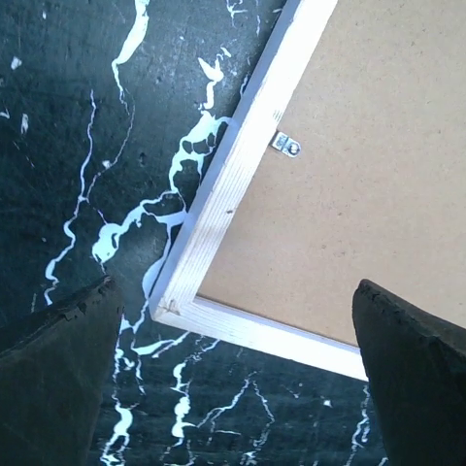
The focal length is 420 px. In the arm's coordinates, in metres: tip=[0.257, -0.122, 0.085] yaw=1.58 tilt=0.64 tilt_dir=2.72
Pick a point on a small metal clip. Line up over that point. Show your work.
Small metal clip: pixel (282, 143)
Going straight down, the gripper lands at: (204, 242)
Offset right in the image ≈ 0.042 m
Offset up in the image ≈ 0.044 m
Image right, in the arm's axes = (cos(yaw), sin(yaw)) = (cos(1.58), sin(1.58)) = (-0.009, 1.000)
Image up, in the arm's axes = (-sin(yaw), cos(yaw)) = (-1.000, -0.009)
Move = offset right · image right + offset up · image up = 0.042 · (-0.009, 1.000) + 0.044 · (-1.000, -0.009) = (-0.044, 0.042) m
Goal = tip + move = (0.257, -0.122) + (-0.044, 0.042) = (0.213, -0.080) m
Distance to move = √((-0.044)² + 0.042²) = 0.061 m
Lined up before moving (within 0.02 m)? 0.061 ≥ 0.02, so no
